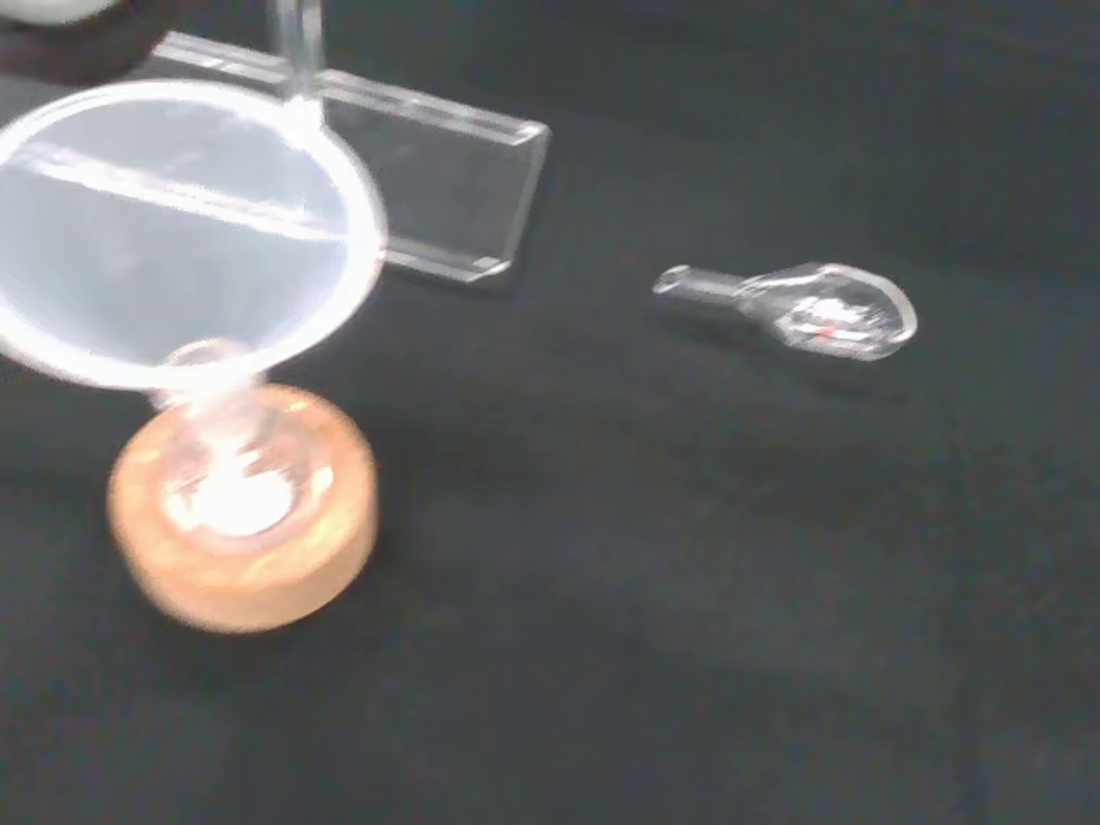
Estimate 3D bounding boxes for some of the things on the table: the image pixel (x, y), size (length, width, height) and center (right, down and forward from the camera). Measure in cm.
- round wooden stand: [289, 581]; [8.1, 6.7, 3.5]; [-9.8, 3.5, 34.6] cm

